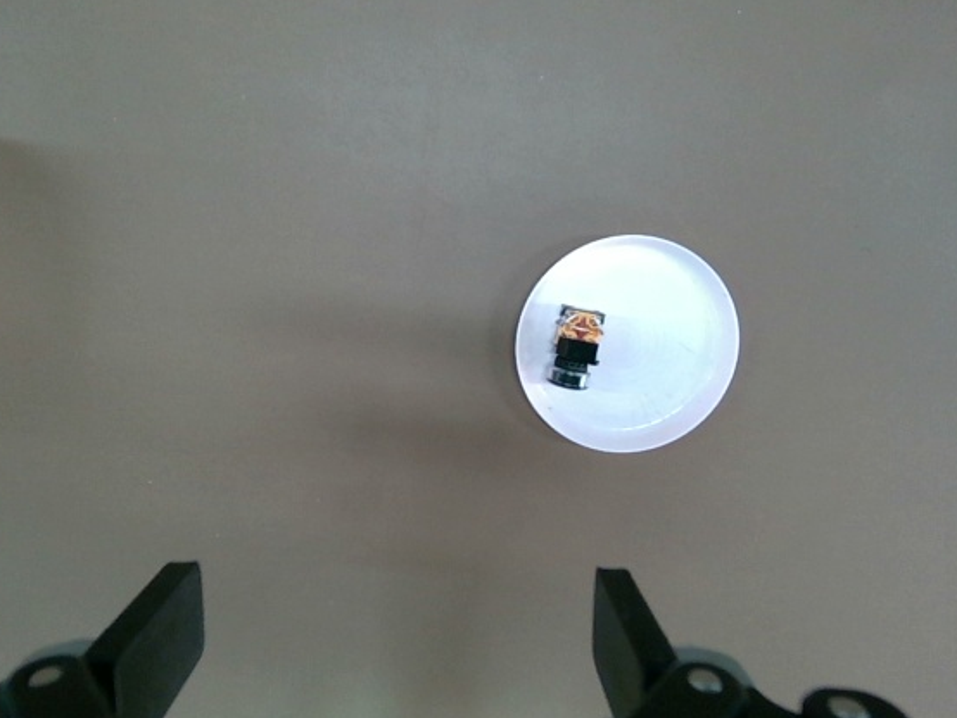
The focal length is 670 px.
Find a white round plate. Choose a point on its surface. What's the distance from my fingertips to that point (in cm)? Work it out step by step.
Where the fingertips would meet: pixel (404, 584), depth ≈ 16.4 cm
White round plate: pixel (669, 351), depth ≈ 56.8 cm
Ahead = object depth - fingertip depth = 56.8 - 16.4 = 40.4 cm
Right of the fingertips ≈ 19.9 cm
Down from the fingertips ≈ -5.1 cm
Distance = sqrt(ahead^2 + right^2 + down^2) = sqrt(40.4^2 + 19.9^2 + (-5.1)^2) = 45.3 cm
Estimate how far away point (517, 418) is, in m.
0.59
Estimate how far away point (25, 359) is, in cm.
58.5
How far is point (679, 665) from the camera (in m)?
0.11
